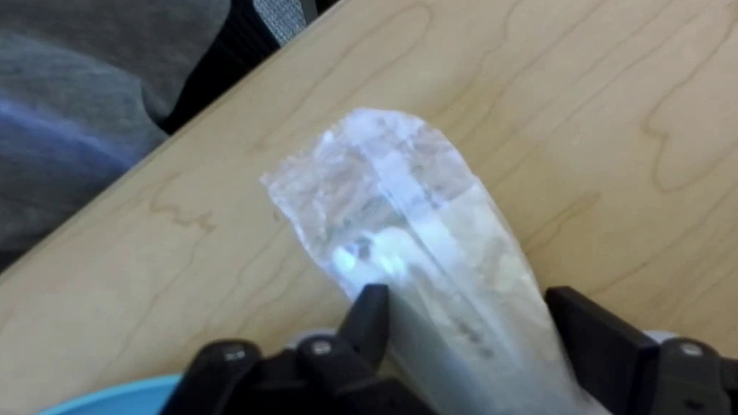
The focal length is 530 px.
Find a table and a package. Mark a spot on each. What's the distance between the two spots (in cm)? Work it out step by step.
Table: pixel (657, 134), depth ≈ 17.5 cm
Package: pixel (440, 258), depth ≈ 15.2 cm
Offset in the image plane ≈ 8.5 cm
Depth offset = 17.5 - 15.2 = 2.3 cm
Distance = √(offset in the image plane² + depth offset²) = √(8.5² + 2.3²) = 8.8 cm
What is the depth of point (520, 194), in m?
0.174
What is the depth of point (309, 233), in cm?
16.5
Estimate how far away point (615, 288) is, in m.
0.171
